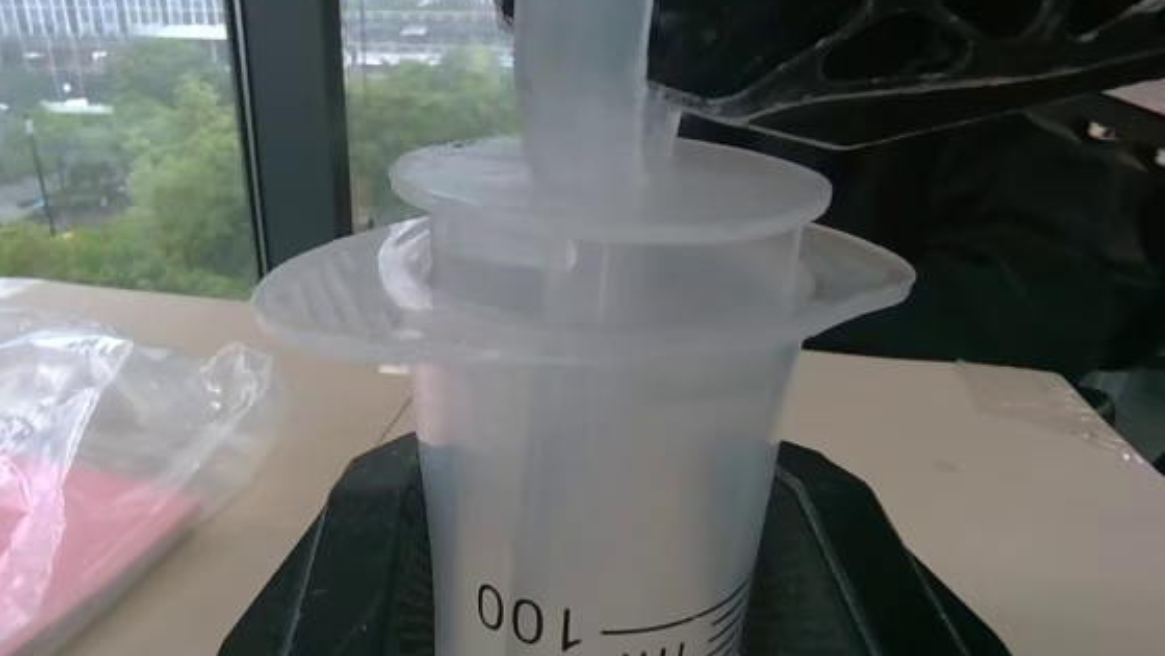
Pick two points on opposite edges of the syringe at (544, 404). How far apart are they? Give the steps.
Real span ≈ 5.3 cm
Edges: (255, 298), (771, 487)
Span in the image = √((771 − 255)² + (487 − 298)²) = 550 px
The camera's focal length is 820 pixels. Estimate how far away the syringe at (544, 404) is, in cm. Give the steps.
Distance from the camera = focal length × real span ÷ span in the image = 820 × 5.3 ÷ 550 = 7.9 cm
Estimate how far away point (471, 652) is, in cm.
8.2
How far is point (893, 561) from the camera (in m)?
0.069
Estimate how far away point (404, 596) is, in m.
0.072
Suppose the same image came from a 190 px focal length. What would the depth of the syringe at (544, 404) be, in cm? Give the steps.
Distance from the camera = focal length × real span ÷ span in the image = 190 × 5.3 ÷ 550 = 1.8 cm
